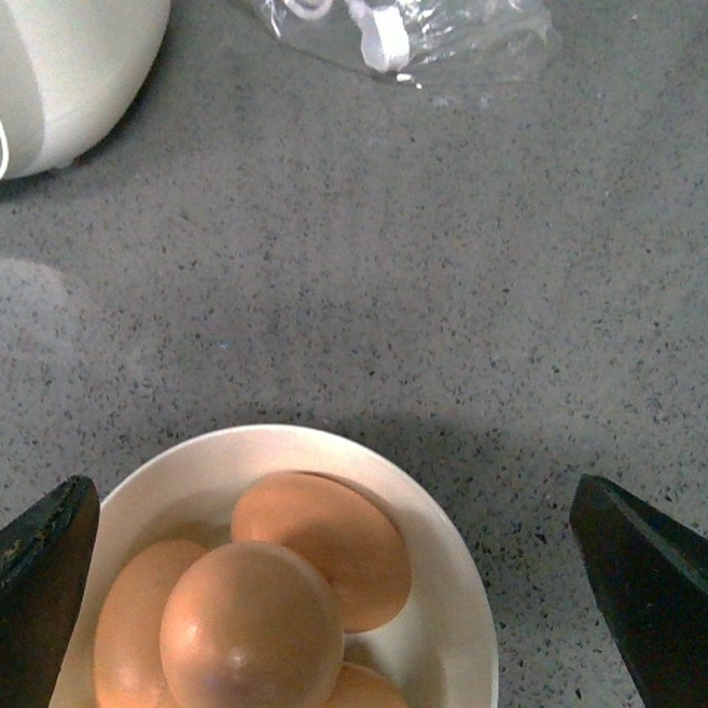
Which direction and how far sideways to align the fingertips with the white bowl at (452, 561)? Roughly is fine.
0.04 metres right
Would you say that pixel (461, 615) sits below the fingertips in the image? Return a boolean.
true
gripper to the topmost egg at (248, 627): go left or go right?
left
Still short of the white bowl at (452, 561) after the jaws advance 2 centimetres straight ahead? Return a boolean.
true
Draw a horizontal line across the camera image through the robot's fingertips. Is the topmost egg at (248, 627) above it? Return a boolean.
false
